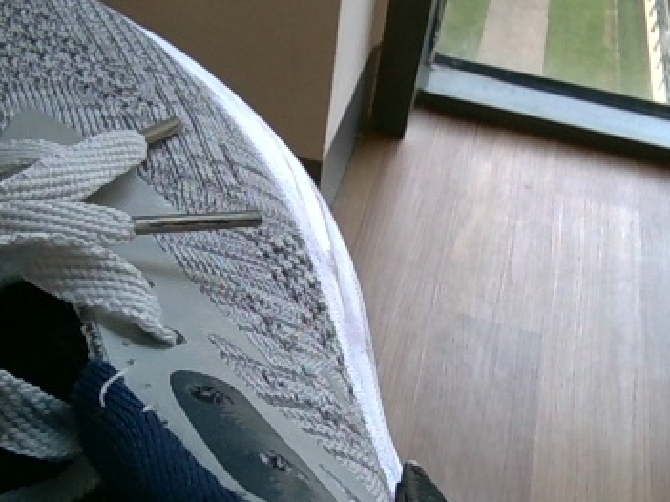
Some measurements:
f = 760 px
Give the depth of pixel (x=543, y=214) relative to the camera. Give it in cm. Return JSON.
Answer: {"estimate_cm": 97.1}
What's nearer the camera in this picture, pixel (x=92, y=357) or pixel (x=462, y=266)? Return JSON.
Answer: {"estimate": "pixel (x=92, y=357)"}
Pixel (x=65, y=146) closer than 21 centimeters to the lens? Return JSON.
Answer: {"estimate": true}
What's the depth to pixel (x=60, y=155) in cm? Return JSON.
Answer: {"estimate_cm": 11.5}
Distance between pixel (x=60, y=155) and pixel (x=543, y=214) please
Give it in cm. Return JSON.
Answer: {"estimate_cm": 90.8}
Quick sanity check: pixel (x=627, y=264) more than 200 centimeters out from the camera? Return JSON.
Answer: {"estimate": false}
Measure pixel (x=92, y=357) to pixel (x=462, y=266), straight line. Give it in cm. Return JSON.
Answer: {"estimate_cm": 80.9}
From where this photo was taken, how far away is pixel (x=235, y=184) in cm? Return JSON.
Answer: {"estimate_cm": 12.7}
